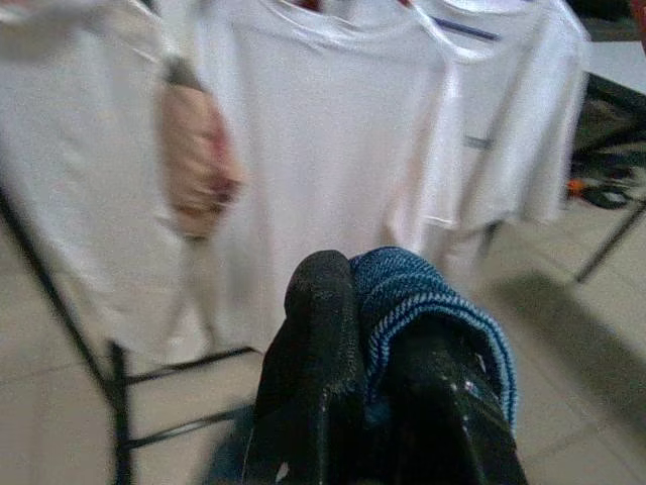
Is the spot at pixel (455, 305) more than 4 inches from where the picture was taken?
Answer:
No.
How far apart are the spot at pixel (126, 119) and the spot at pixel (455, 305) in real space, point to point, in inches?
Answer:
I get 15.7 inches.
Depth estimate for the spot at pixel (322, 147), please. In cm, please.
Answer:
55.7 centimetres, roughly.
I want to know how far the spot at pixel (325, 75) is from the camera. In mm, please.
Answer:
494 millimetres, roughly.
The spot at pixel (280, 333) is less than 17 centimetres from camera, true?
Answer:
Yes.
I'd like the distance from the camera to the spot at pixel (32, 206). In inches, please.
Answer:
Its depth is about 19.4 inches.
